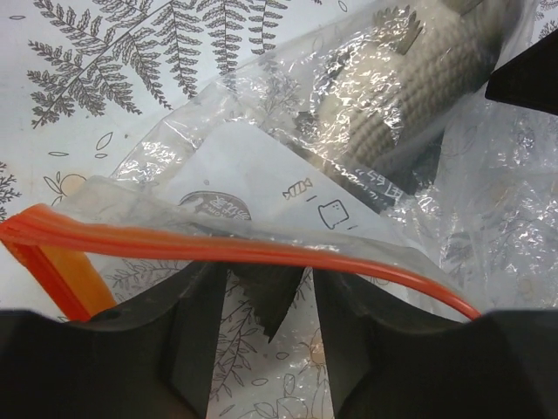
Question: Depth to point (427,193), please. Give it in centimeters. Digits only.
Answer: 18.4

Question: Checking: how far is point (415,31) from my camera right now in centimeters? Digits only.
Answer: 13.9

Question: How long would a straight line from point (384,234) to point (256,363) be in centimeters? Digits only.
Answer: 8.5

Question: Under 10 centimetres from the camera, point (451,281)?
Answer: No.

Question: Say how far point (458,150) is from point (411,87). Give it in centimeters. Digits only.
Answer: 7.0

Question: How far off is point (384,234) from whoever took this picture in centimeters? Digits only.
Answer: 16.3

